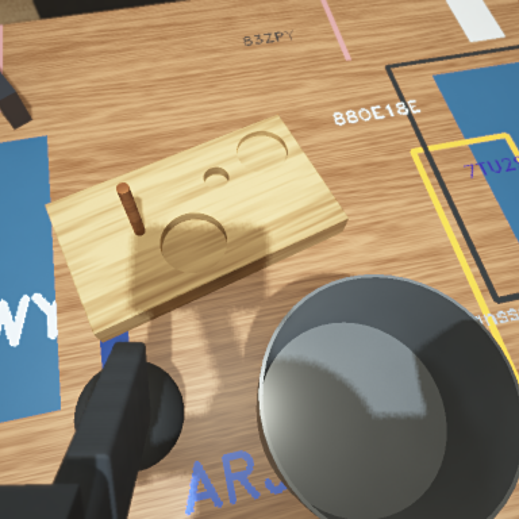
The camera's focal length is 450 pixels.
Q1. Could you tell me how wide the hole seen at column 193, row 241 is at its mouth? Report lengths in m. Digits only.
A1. 0.03

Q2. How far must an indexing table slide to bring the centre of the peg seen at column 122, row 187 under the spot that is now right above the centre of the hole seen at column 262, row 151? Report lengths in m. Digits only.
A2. 0.08

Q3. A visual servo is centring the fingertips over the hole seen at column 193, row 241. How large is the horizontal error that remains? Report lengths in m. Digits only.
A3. 0.09

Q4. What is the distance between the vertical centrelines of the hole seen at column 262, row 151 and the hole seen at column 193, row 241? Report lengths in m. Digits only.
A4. 0.06

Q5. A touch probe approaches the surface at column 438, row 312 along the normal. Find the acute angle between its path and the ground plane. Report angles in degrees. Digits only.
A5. 1

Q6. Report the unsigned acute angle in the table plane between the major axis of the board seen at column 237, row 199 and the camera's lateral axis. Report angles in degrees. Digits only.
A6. 28

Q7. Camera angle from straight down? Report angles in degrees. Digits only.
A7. 24

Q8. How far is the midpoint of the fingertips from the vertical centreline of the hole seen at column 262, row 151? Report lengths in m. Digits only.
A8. 0.13

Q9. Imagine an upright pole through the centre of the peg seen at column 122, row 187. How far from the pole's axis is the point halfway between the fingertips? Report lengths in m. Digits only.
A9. 0.11

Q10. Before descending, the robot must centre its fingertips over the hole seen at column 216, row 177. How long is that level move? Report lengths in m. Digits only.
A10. 0.12

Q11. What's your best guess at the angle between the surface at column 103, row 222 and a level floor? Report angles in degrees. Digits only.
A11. 0

